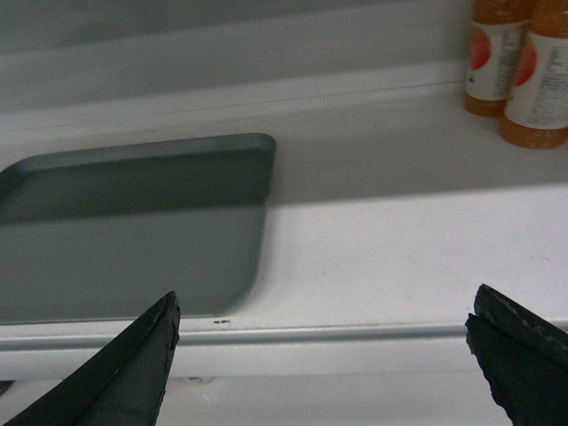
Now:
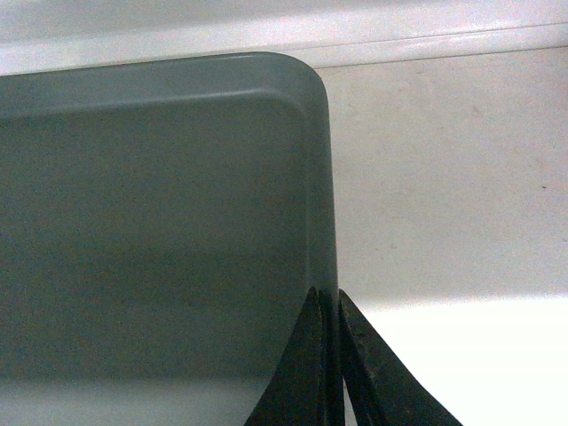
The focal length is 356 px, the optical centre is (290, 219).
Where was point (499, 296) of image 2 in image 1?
[372, 199]
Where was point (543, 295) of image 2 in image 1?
[397, 197]
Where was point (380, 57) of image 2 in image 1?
[321, 102]
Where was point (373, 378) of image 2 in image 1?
on the gripper
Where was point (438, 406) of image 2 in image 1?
on the gripper
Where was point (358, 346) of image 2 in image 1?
on the gripper
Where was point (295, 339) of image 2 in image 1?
on the gripper
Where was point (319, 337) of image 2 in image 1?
on the gripper
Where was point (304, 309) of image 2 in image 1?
on the gripper
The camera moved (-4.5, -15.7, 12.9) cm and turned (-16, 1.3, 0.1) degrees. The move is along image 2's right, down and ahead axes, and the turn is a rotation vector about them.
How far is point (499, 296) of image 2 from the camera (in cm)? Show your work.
Same point in image 1: (372, 199)
Lens distortion: small
Corrected for the turn = (372, 199) rotated by (16, -1.3, -0.1) degrees = (368, 95)
Parallax in y = 95 - 296 = -201 px
Pixels from centre = 95 - 219 = -124 px
Depth = (focal length * move down - pixels from centre * move ahead) / parallax = (356 * (-15.7) - (-124) * 12.9) / (-201) = (-5589.2 - (-1599.6)) / (-201) = -3989.6 / (-201) = 19.8 cm
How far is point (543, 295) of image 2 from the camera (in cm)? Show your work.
Same point in image 1: (397, 197)
Lens distortion: small
Corrected for the turn = (397, 197) rotated by (16, -1.3, -0.1) degrees = (394, 93)
Parallax in y = 93 - 295 = -202 px
Pixels from centre = 93 - 219 = -126 px
Depth = (focal length * move down - pixels from centre * move ahead) / parallax = (356 * (-15.7) - (-126) * 12.9) / (-202) = (-5589.2 - (-1625.4)) / (-202) = -3963.8 / (-202) = 19.6 cm
